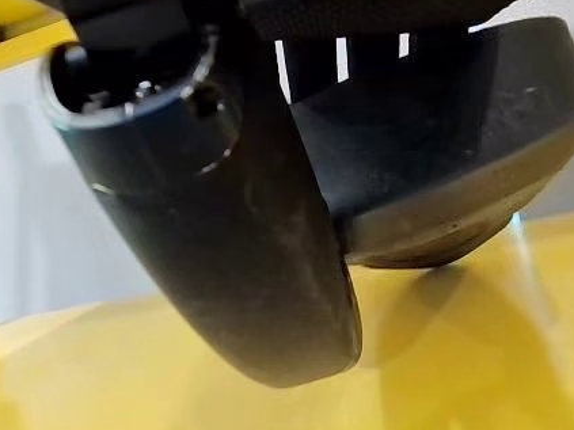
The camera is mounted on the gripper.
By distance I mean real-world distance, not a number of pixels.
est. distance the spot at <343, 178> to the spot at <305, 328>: 3 centimetres
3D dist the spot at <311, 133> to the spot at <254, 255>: 4 centimetres
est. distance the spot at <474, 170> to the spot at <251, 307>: 5 centimetres
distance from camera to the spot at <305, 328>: 8 centimetres
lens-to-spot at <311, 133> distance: 10 centimetres
